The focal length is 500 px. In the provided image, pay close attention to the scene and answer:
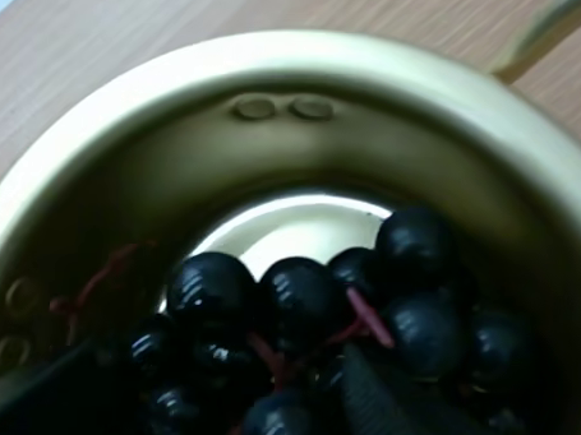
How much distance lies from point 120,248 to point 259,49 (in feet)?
0.246

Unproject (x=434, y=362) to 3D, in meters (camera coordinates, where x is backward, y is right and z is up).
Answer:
(-0.105, 0.031, -0.031)

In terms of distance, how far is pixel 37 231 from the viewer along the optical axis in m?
0.121

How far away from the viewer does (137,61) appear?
19.3cm

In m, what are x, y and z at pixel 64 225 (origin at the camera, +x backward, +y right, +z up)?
(-0.126, -0.059, -0.002)

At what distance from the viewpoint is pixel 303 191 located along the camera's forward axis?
0.162 meters

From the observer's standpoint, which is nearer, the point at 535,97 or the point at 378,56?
the point at 378,56

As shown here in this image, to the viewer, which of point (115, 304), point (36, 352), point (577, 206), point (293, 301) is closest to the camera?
point (577, 206)

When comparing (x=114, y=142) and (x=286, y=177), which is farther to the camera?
(x=286, y=177)

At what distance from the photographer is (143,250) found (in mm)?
155

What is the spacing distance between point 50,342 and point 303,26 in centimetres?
13.3

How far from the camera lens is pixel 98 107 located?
11.6 centimetres

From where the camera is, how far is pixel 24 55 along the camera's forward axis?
0.206m

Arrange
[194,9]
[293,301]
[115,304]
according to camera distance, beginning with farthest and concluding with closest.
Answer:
1. [194,9]
2. [115,304]
3. [293,301]

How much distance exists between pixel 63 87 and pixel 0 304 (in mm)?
111

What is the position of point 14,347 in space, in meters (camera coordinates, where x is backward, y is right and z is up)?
(-0.126, -0.072, -0.034)

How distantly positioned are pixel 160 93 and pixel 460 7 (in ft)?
0.359

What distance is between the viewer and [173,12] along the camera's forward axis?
192mm

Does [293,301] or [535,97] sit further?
[535,97]

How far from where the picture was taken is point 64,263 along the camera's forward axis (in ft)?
0.435

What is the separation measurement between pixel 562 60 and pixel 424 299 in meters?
0.098

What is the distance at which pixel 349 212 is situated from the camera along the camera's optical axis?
0.162m

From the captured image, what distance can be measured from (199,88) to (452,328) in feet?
0.252
